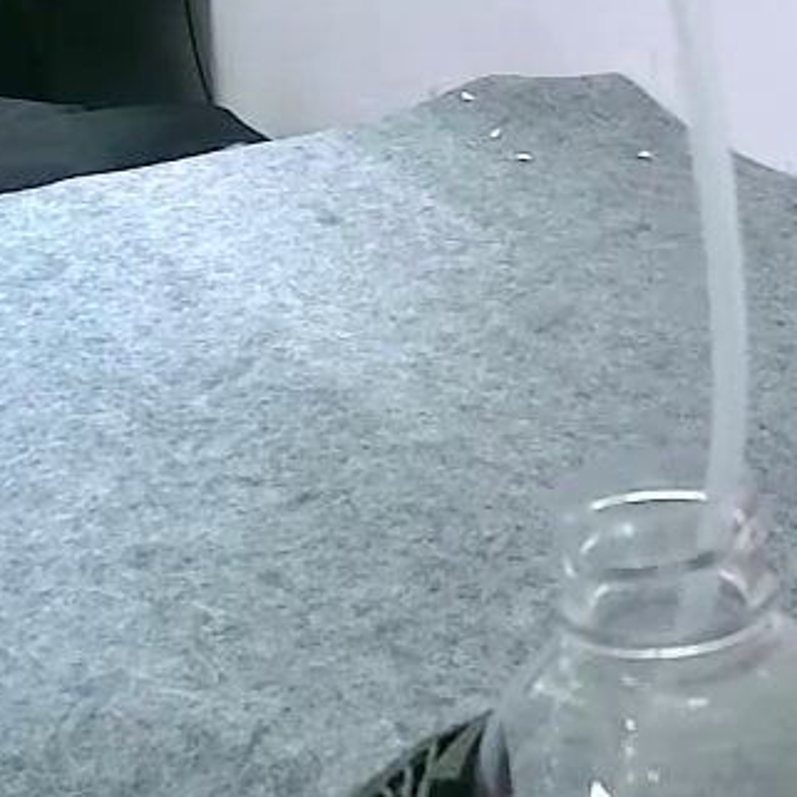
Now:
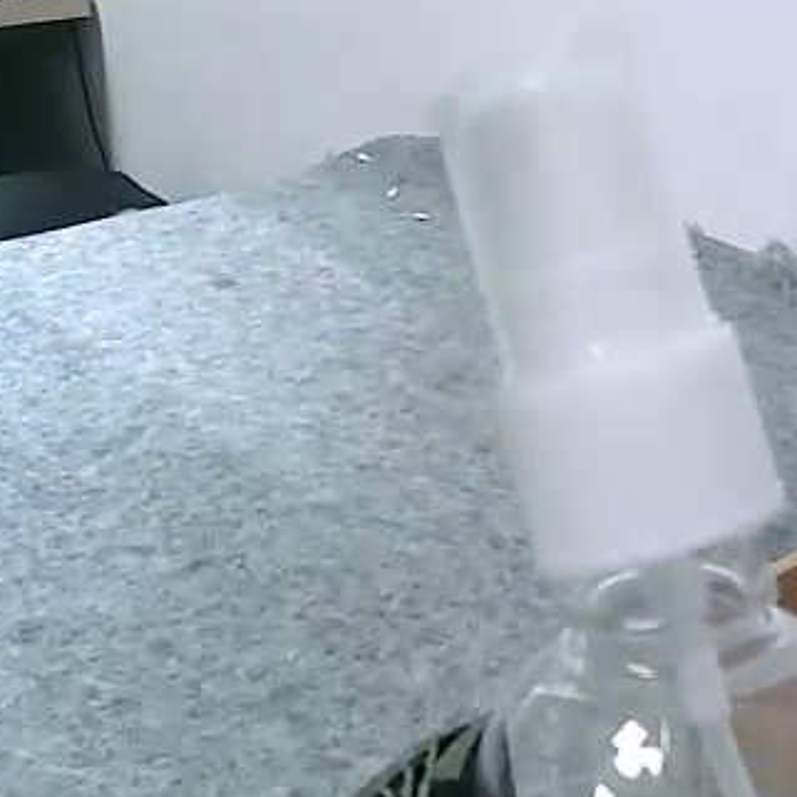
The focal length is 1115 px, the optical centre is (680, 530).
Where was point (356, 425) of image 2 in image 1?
[459, 366]
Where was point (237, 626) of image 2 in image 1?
[342, 560]
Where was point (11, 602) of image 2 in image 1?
[126, 526]
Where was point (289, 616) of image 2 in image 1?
[394, 553]
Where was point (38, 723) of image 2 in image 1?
[153, 645]
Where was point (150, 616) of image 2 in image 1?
[259, 547]
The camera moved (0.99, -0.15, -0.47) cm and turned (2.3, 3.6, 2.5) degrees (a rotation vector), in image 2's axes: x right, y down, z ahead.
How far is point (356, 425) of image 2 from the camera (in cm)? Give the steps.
Match in image 1: (459, 366)
Lens distortion: small
Without the rotation = (459, 366) rotated by (-2.3, -3.6, -2.5) degrees = (380, 421)
Shift in x = 380 − 356 = 24 px
Pixels from centre = 380 − 680 = -300 px
Depth = (focal length × move right − pixels from centre × move ahead) ÷ shift = (1115 × 0.99 − (-300) × (-0.47)) ÷ 24 = (1103.85 − 141) ÷ 24 = 962.85 ÷ 24 = 40.1 cm
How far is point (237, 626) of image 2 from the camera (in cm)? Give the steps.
Match in image 1: (342, 560)
Lens distortion: small
Without the rotation = (342, 560) rotated by (-2.3, -3.6, -2.5) degrees = (266, 623)
Shift in x = 266 − 237 = 29 px
Pixels from centre = 266 − 680 = -414 px
Depth = (focal length × move right − pixels from centre × move ahead) ÷ shift = (1115 × 0.99 − (-414) × (-0.47)) ÷ 29 = (1103.85 − 194.58) ÷ 29 = 909.27 ÷ 29 = 31.4 cm
